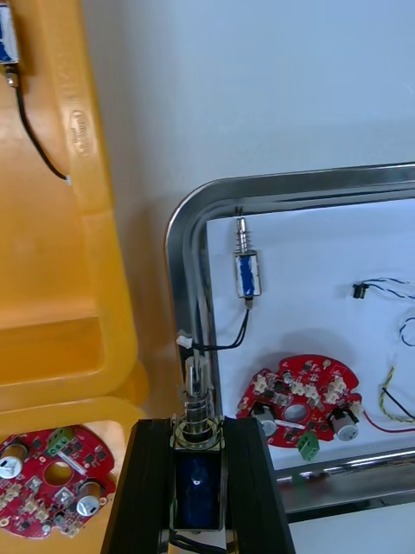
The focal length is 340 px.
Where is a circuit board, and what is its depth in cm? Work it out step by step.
Location: (306, 393)
Opposite edges: (237, 411), (352, 391)
Span in pixels = sqrt((352 - 237)**2 + (411 - 391)**2) = 117 px
Real span ~ 8.7 cm
Depth = focal length * real span / span in pixels = 340 * 8.7 / 117 = 25.3 cm
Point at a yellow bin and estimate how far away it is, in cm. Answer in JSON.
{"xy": [65, 310], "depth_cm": 22.9}
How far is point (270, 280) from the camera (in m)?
0.24
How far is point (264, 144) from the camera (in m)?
0.22
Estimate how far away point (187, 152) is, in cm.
21.5
